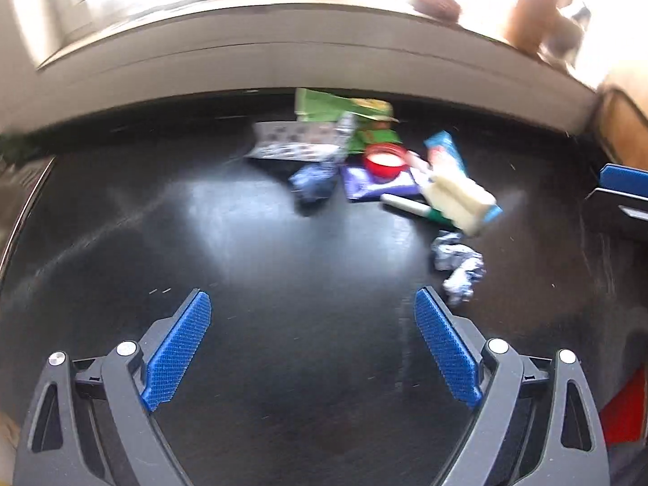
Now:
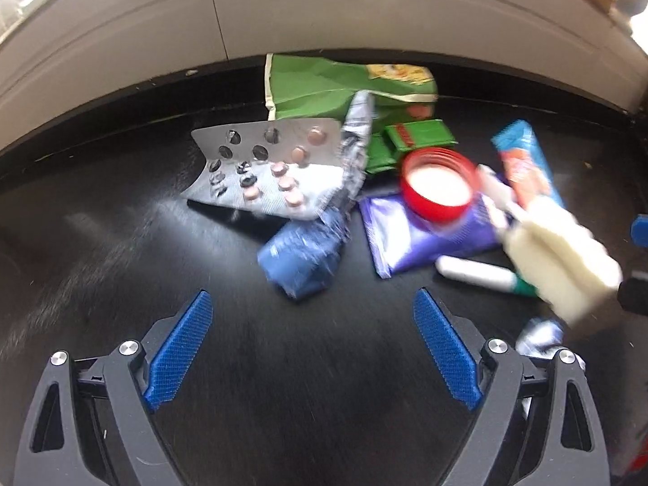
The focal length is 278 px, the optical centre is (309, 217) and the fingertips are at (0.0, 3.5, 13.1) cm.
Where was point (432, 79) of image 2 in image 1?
[391, 108]
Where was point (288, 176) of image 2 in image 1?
[309, 148]
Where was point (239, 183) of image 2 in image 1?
[280, 151]
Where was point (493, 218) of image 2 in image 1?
[418, 180]
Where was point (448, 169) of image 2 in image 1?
[393, 155]
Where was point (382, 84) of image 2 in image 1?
[360, 109]
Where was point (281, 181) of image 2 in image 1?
[304, 150]
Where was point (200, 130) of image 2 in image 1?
[259, 123]
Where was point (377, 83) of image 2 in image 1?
[357, 108]
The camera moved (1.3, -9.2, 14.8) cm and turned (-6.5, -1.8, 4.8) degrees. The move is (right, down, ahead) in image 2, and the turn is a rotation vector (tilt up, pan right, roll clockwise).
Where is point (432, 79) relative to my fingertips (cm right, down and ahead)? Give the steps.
In image 1: (391, 108)
Lens distortion: too large to triangulate
Depth: about 17.8 cm
Right of the camera: about 9.3 cm
Down from the camera: about -10.5 cm
From the fingertips = (right, down, depth) - fingertips = (9.3, -10.5, 17.8) - (0.0, 3.5, 13.1) = (9.3, -14.0, 4.7) cm
Would the fingertips close on that exact spot? no
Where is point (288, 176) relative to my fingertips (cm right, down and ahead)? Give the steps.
In image 1: (309, 148)
Lens distortion: small
With the camera's turn undone = (309, 148) rotated by (6.5, 1.8, -4.8) degrees = (311, 113)
Shift in y = 113 - 176 = -63 px
Pixels from centre = 113 - 217 = -104 px
Depth = (focal length * move down - pixels from centre * move ahead) / shift = (278 * (-9.2) - (-104) * 14.8) / (-63) = (-2557.6 - (-1539.2)) / (-63) = -1018.4 / (-63) = 16.2 cm
Right of the camera = (x - centre x) * depth / focal length = (288 - 309) * 16.2 / 278 = -1.2 cm
Down from the camera = (y - centre y) * depth / focal length = (176 - 217) * 16.2 / 278 = -2.4 cm
From the fingertips = (right, down, depth) - fingertips = (-1.2, -2.4, 16.2) - (0.0, 3.5, 13.1) = (-1.2, -5.9, 3.1) cm
Would the fingertips close on that exact spot? no
